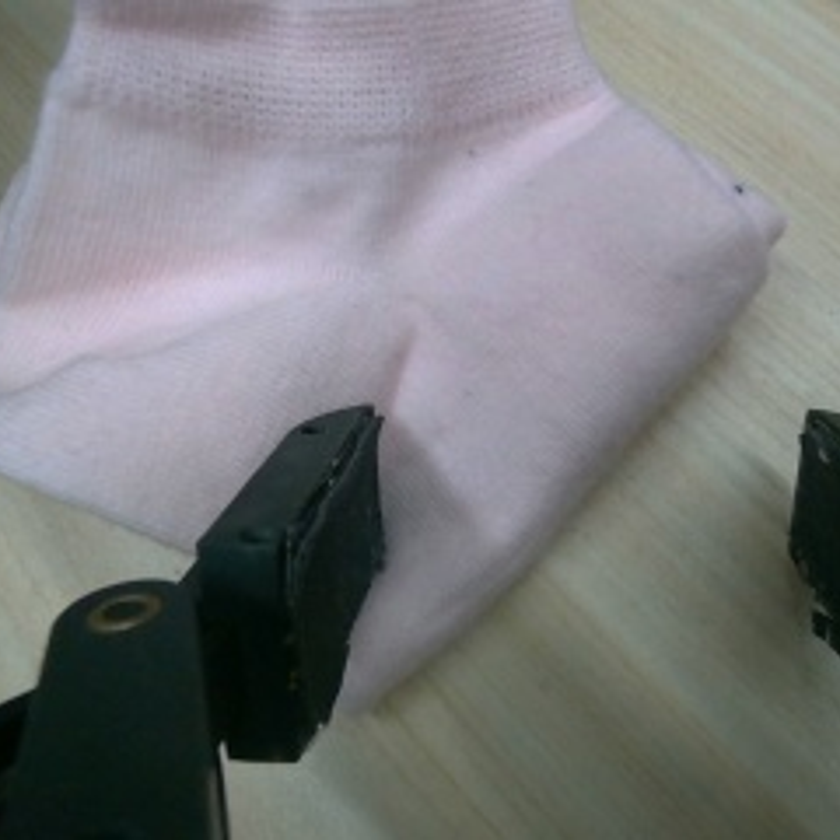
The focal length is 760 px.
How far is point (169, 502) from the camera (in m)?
0.09
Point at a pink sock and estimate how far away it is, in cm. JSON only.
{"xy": [348, 208], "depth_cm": 10.1}
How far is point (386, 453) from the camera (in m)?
0.10
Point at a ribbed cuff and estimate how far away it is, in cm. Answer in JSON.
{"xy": [309, 71], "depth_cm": 10.2}
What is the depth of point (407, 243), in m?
0.10
